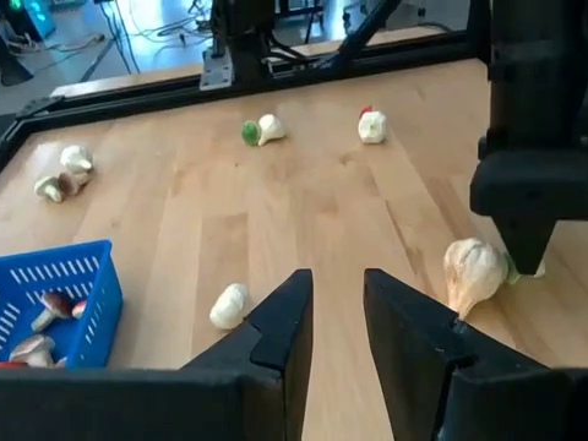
Tell me if the bulb near 469,272 is beyond 5 inches from the camera. (Use "skip" if it's out of view.) -> yes
What is the distance between the camera and the spot at 485,192? -> The distance between the lens and the spot at 485,192 is 8.1 inches.
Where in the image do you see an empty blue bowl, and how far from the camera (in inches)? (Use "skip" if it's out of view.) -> skip
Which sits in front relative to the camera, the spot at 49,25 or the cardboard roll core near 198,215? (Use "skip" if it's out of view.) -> skip
